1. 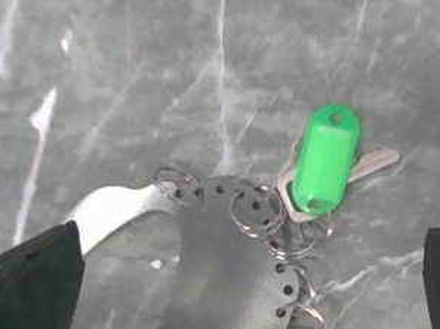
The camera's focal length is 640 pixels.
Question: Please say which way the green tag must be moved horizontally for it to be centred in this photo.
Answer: left

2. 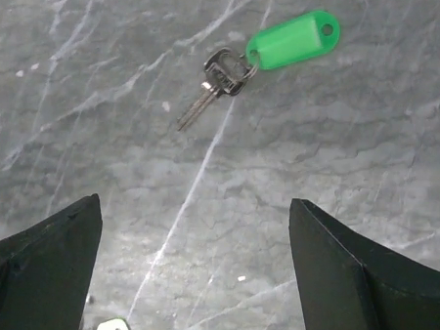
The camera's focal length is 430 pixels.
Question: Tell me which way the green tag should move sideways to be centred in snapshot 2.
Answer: left

